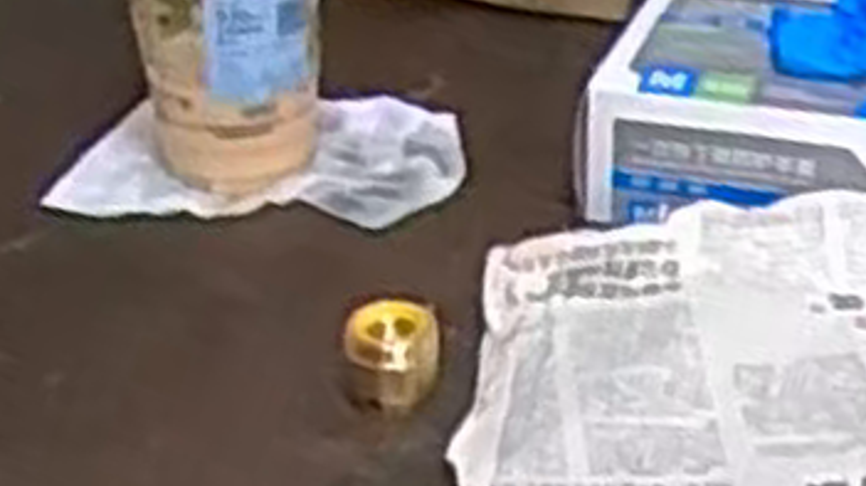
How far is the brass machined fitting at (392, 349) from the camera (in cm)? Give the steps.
Opposite edges: (391, 298), (391, 414)
True size: about 4.0 cm
Size in pixels = 414 - 298 = 116 px
Focal length: about 1900 px
Depth = focal length * true size / size in pixels = 1900 * 4.0 / 116 = 65.5 cm
